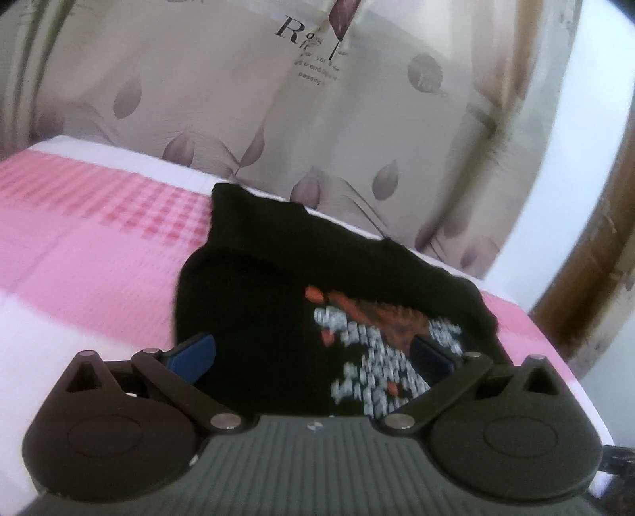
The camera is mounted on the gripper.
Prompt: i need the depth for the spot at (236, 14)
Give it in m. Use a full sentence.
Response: From the lens, the spot at (236, 14) is about 0.336 m away.

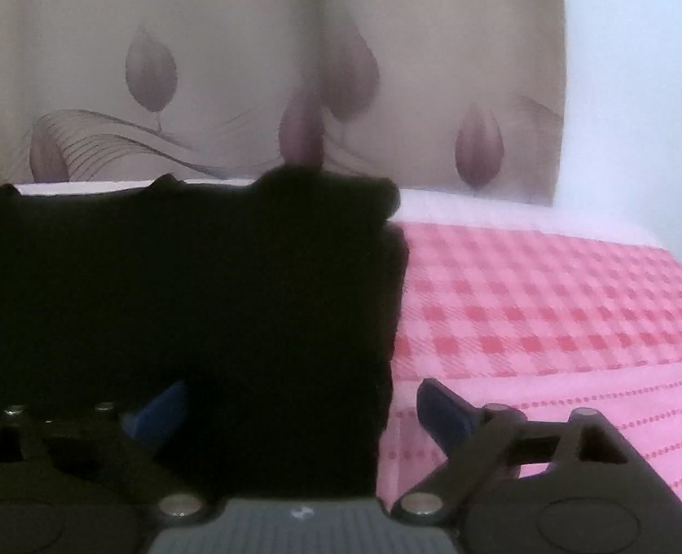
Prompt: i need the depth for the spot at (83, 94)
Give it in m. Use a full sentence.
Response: From the lens, the spot at (83, 94) is about 0.307 m away.

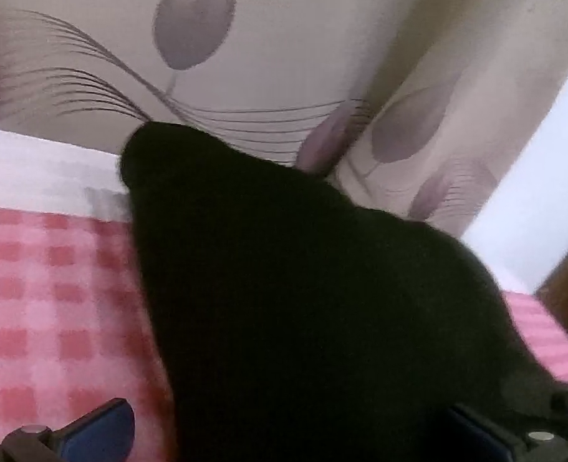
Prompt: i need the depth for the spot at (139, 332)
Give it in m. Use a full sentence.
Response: From the lens, the spot at (139, 332) is about 0.179 m away.

